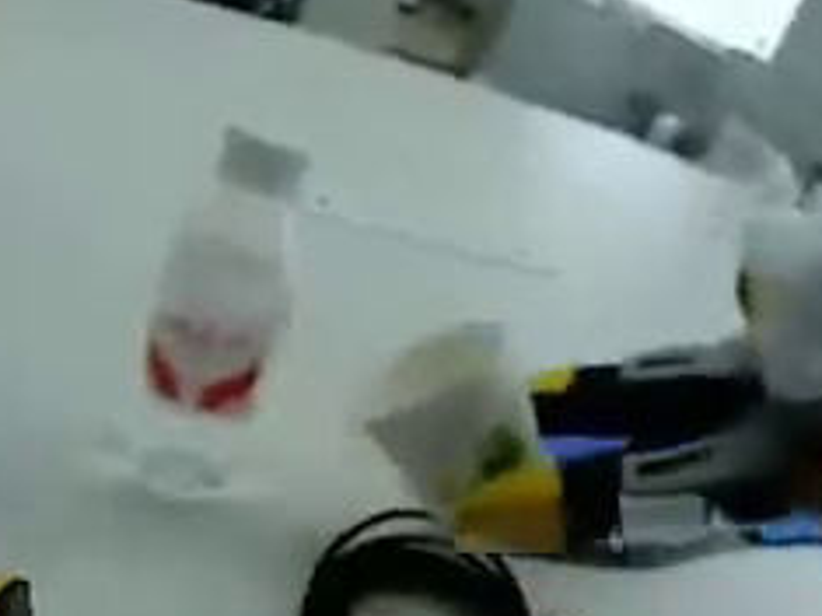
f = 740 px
**Question:** Does a tool sliding straight from the bottle at [229, 278] to the white paper cup move toward the image's left edge?
**Answer:** no

**Question:** If a tracker's offset is estimated x minus true x (rightward positive), and it put the estimate on the white paper cup when the truth was the bottle at [229, 278], is the offset negative or positive?
**Answer:** positive

